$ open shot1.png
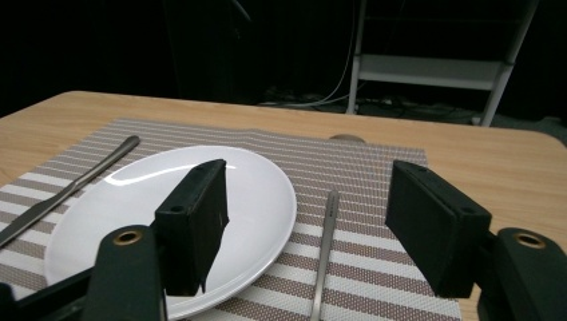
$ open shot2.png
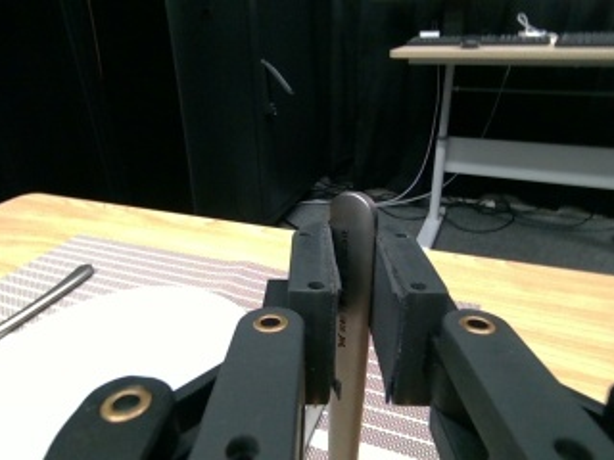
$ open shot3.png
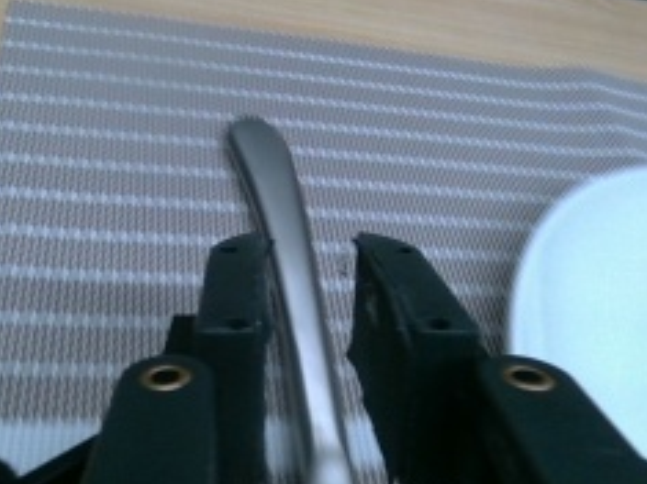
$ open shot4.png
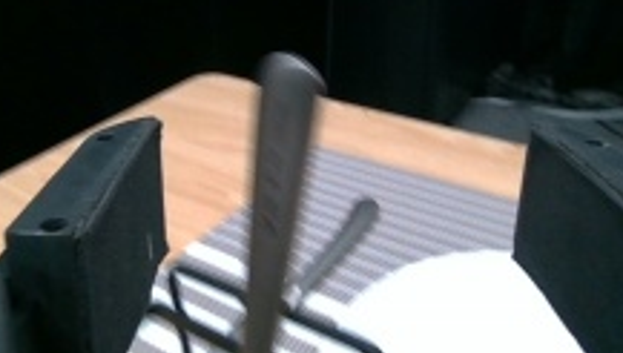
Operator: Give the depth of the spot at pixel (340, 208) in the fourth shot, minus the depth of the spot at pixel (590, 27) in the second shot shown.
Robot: -99.9 cm
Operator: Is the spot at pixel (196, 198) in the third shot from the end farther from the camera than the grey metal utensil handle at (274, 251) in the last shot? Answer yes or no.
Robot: Yes
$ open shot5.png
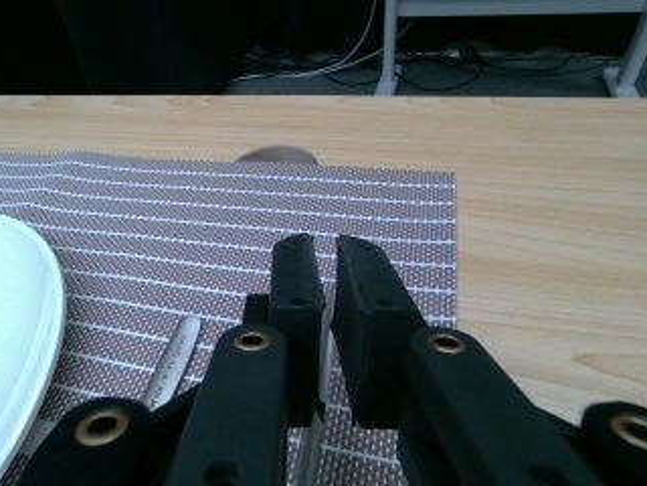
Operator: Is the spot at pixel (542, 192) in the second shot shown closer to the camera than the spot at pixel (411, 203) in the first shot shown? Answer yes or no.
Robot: No
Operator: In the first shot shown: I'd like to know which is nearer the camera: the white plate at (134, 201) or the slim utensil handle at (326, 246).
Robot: The slim utensil handle
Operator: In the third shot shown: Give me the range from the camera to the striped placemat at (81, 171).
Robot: 16.1 cm
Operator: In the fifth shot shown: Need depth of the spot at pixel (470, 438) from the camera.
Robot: 5.4 cm
